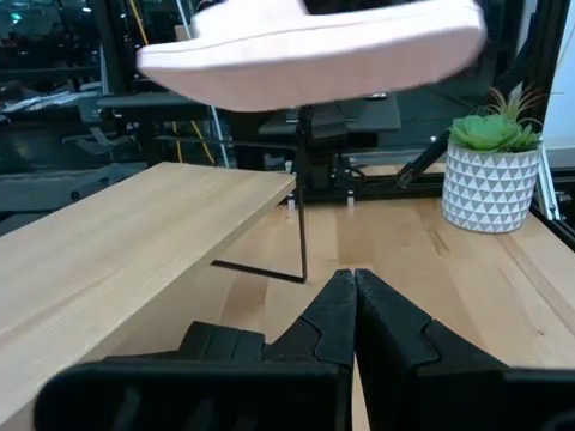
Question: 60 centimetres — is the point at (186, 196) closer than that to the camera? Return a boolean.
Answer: True

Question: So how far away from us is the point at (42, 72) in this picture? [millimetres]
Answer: 3041

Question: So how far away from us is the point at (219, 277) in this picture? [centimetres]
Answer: 54.4

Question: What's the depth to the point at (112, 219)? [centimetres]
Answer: 37.8

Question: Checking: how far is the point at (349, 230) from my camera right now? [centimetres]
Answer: 62.4

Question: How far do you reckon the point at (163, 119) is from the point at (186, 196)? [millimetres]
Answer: 760

